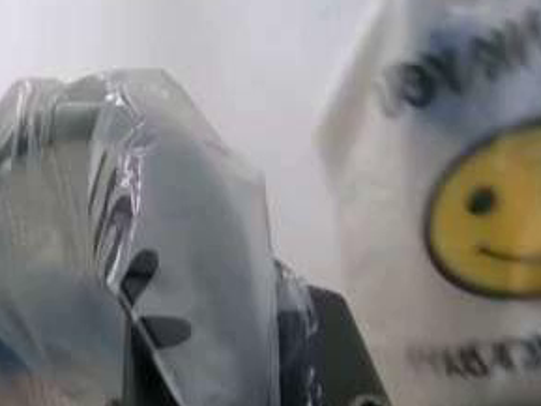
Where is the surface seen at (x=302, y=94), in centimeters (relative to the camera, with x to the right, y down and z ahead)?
(2.4, -6.7, 53.0)

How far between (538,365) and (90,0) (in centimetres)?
54.2

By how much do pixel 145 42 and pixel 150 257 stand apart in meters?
0.57

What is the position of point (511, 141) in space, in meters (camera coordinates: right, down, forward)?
(0.149, -0.028, 0.422)

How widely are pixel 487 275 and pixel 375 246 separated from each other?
86 mm

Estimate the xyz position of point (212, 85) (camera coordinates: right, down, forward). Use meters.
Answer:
(-0.058, -0.085, 0.599)

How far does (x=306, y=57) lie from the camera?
52.4 centimetres

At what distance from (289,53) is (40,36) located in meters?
0.42

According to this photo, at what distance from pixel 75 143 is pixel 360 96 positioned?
1.193 feet

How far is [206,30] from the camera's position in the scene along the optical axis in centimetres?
59.4

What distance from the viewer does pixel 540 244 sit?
0.41 meters

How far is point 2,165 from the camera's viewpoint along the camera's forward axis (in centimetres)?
15.4

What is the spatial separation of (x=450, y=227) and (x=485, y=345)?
0.210 ft

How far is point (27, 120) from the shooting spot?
0.487 ft

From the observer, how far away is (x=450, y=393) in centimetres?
45.9

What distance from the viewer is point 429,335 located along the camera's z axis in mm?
466

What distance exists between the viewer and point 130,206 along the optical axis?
12.0 centimetres

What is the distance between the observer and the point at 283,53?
0.54m
